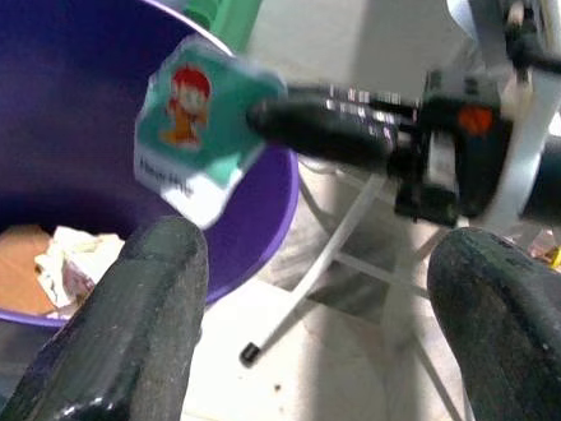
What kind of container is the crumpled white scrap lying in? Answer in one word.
Bin

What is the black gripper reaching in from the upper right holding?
It is holding a small teal wrapper with a cartoon figure on it.

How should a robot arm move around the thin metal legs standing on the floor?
Slowly, without bumping them

Given 80 centimetres, is the point at [366, 292] nearer the camera than that?
Nope.

Range to the small teal wrapper at pixel [199, 123]? Round it. Don't use digits.
Twenty-seven centimetres.

Camera-to-point at [166, 120] range? Round it. Don't use digits.
Twenty-eight centimetres.

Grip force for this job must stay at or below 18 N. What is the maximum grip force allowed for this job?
18 N

From where the camera stands, is the point at [241, 157] or the point at [325, 218] closer?
The point at [241, 157].

